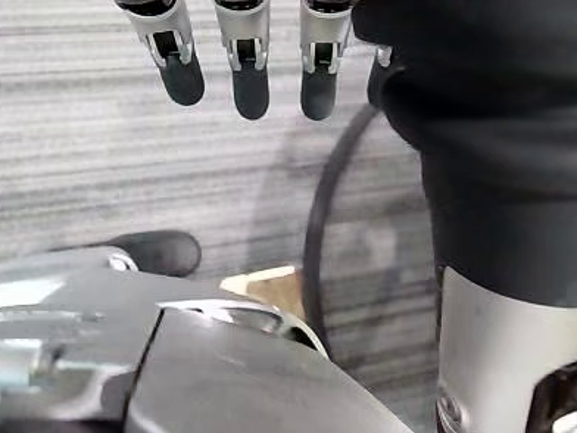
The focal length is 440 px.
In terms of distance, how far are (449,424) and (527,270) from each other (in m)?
0.046

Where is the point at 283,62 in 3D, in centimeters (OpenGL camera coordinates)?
(-0.7, 21.4, -62.5)

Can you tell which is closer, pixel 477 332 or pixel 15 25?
pixel 477 332

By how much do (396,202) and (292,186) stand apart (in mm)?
153

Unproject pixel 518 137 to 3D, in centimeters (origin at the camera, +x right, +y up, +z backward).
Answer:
(2.8, 1.0, -5.4)

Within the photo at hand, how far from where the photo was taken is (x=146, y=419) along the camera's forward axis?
81mm

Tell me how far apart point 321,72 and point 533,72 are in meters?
0.143

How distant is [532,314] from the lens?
66 millimetres

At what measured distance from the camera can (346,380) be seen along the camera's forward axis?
0.119 meters

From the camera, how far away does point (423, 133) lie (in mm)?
64

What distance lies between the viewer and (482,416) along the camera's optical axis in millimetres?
82

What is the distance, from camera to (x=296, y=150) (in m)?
0.616

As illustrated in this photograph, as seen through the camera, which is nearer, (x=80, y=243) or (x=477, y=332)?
(x=477, y=332)

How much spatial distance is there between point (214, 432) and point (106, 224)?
528 millimetres

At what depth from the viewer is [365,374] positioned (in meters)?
0.601

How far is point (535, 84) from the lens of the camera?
1.98 inches

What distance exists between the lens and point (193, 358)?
0.110 m

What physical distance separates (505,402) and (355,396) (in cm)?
4.0

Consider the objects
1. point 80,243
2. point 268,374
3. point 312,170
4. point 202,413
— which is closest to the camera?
point 202,413

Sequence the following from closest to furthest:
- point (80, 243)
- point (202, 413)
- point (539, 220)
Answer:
point (539, 220), point (202, 413), point (80, 243)

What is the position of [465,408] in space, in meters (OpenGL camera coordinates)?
(0.034, -0.037, -0.085)

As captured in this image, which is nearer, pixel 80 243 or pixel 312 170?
pixel 80 243

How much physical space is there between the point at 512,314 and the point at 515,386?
0.053ft
